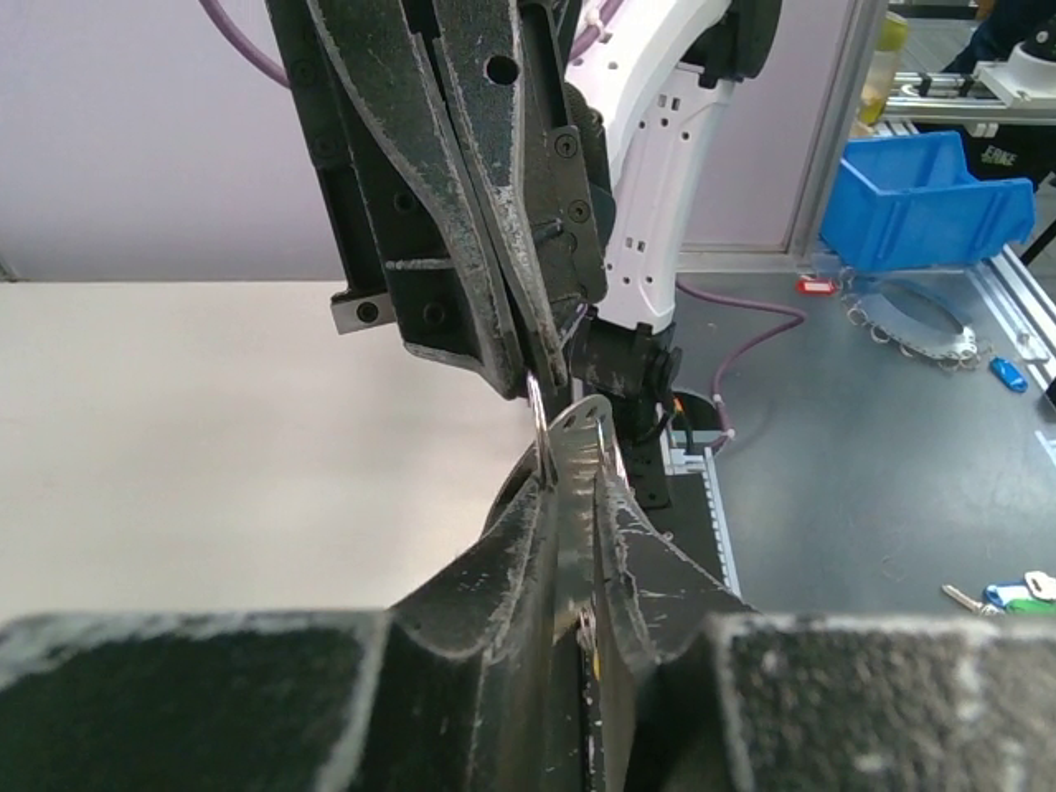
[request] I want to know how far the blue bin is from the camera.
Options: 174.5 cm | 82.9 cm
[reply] 82.9 cm
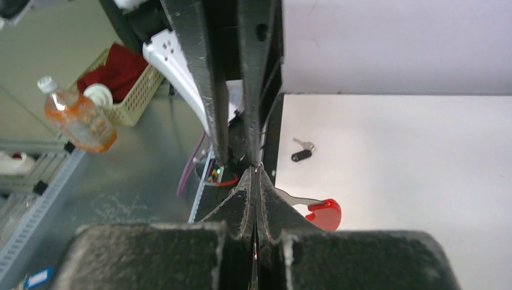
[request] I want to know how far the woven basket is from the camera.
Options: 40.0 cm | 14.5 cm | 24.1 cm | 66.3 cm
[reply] 66.3 cm
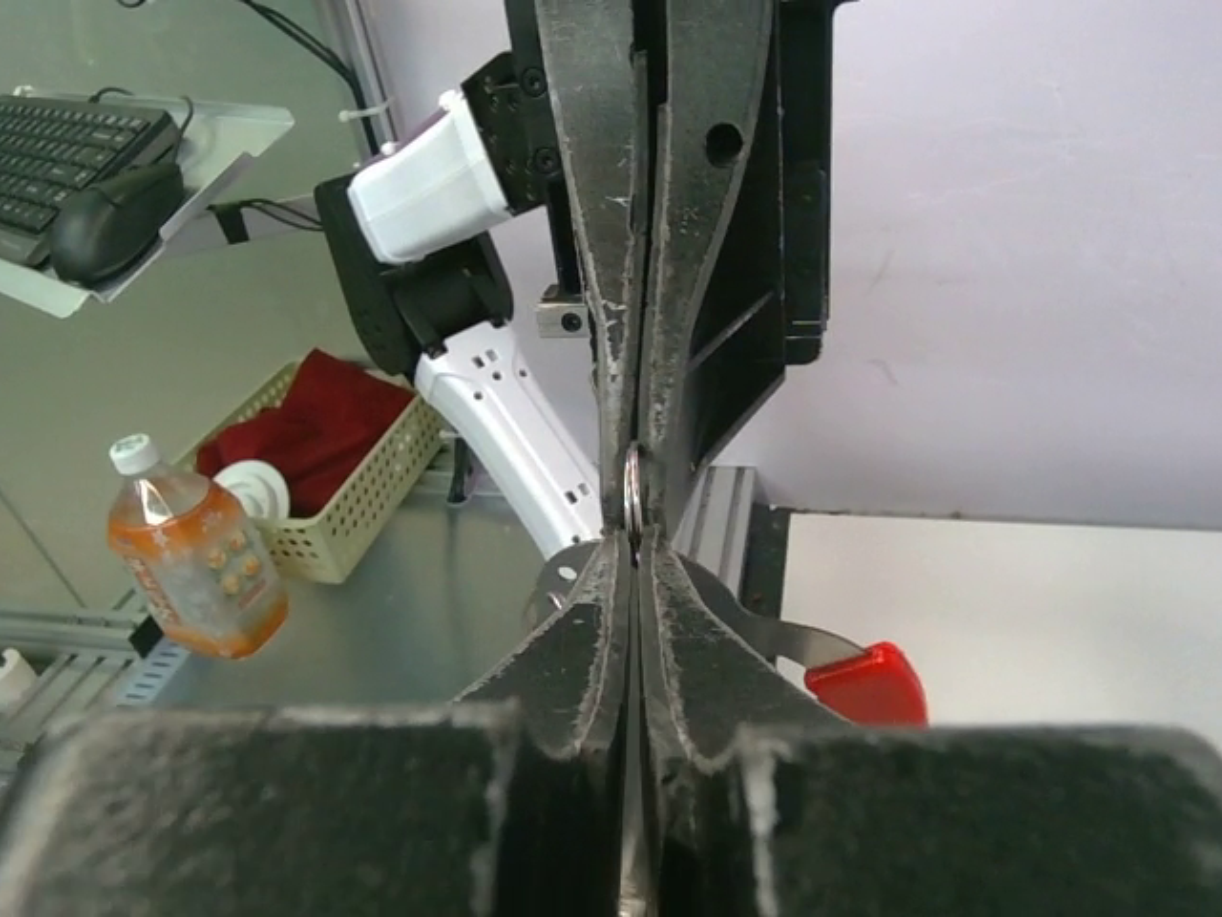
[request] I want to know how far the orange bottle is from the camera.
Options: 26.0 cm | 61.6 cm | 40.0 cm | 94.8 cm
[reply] 61.6 cm
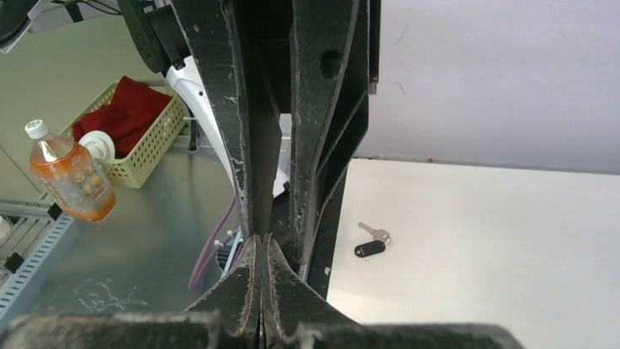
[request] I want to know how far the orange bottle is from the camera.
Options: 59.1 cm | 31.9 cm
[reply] 59.1 cm
